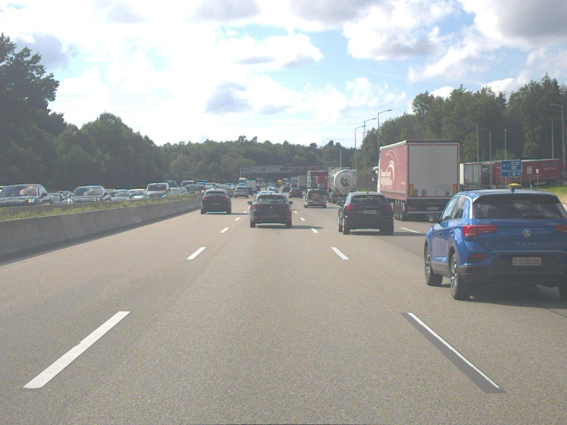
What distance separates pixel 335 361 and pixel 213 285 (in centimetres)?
863

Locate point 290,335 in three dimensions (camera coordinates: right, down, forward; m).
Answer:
(0.08, 1.30, 12.98)

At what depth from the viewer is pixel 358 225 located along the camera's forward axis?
42112mm

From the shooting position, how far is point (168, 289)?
18.7 metres

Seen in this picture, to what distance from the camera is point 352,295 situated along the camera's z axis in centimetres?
1768

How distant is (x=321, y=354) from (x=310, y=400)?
8.13 feet

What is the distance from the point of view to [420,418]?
8206 millimetres

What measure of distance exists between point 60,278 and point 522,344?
35.4 ft

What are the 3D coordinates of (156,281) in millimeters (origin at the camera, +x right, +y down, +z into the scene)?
(-2136, 1147, 20362)

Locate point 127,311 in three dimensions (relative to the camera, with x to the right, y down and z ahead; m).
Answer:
(-1.95, 1.24, 15.21)

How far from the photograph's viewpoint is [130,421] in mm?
7986

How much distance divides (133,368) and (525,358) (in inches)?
141

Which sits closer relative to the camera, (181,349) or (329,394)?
(329,394)

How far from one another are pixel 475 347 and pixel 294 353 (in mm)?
1807

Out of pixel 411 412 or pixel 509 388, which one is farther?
pixel 509 388

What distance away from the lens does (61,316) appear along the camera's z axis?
578 inches

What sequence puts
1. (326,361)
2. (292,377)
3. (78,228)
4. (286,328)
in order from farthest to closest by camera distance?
(78,228) → (286,328) → (326,361) → (292,377)

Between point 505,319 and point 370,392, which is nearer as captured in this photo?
point 370,392

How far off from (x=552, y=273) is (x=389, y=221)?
2581 cm

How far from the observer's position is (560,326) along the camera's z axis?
45.1ft

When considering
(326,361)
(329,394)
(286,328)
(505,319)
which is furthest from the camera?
(505,319)

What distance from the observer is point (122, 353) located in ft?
37.3

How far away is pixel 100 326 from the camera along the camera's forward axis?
1364 centimetres
